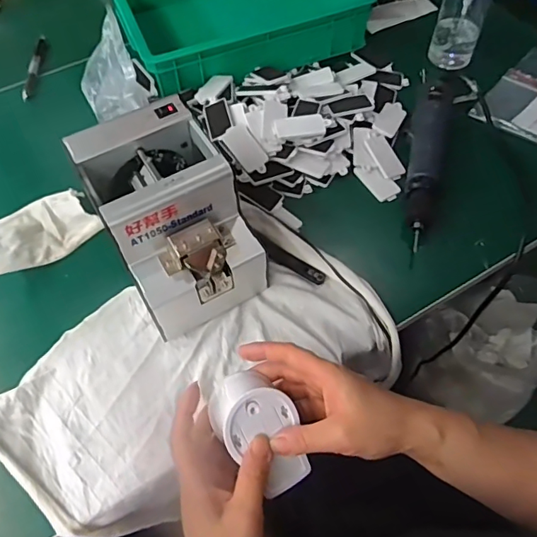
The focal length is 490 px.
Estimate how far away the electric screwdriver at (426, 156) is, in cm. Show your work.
Edge pixels: (438, 79), (412, 253)
True size across the view ≈ 22.0 cm
Size in the image = √((438 - 412)² + (253 - 79)²) = 176 px
Distance = focal length × true size / size in the image = 490 × 22.0 / 176 = 61.2 cm
